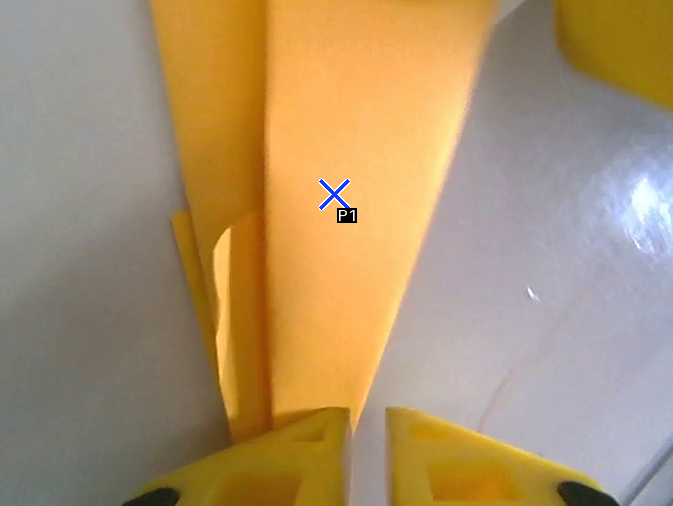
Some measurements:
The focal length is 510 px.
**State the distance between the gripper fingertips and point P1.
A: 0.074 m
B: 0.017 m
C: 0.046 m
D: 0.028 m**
C: 0.046 m

